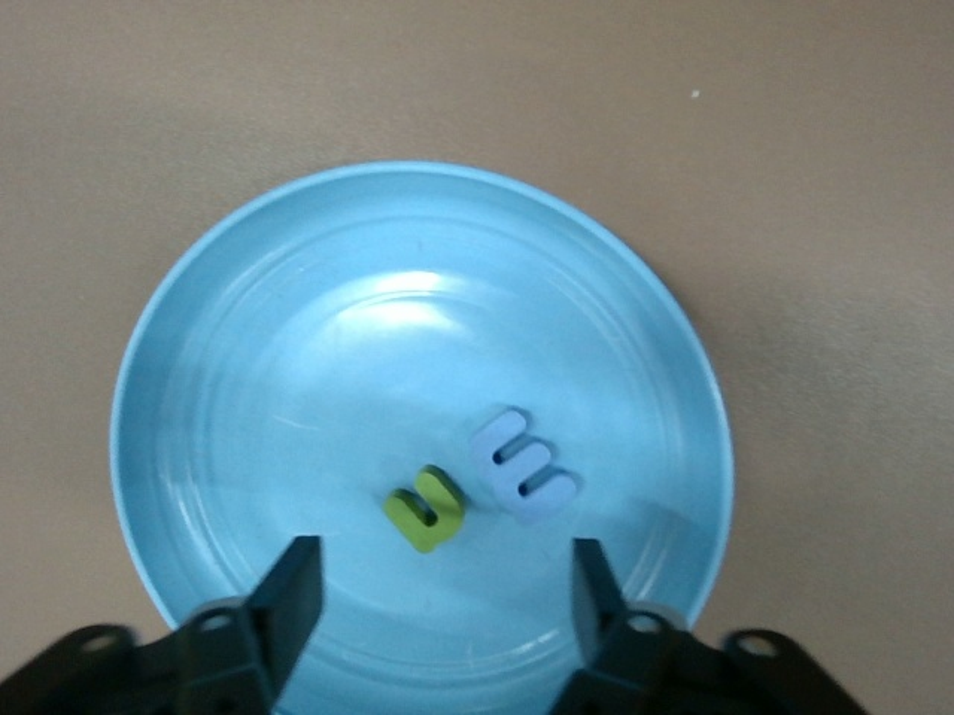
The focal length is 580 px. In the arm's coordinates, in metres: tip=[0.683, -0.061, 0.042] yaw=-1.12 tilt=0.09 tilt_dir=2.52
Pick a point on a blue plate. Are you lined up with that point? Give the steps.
Blue plate: at (330, 349)
Going straight down, the gripper lands at: (459, 532)
Error right in the image ~ -0.044 m
Error up in the image ~ 0.063 m
Image right, in the arm's axes = (cos(yaw), sin(yaw)) = (cos(-1.12), sin(-1.12)) = (0.436, -0.900)
Image up, in the arm's axes = (-sin(yaw), cos(yaw)) = (0.900, 0.436)
Move = error right * image right + error up * image up = -0.044 * (0.436, -0.900) + 0.063 * (0.900, 0.436) = (0.038, 0.067) m
Target = tip + move = (0.683, -0.061) + (0.038, 0.067) = (0.721, 0.006) m
Distance to move = sqrt(0.038**2 + 0.067**2) = 0.077 m
Lined up (within 0.02 m)? 0.077 >= 0.02, so no
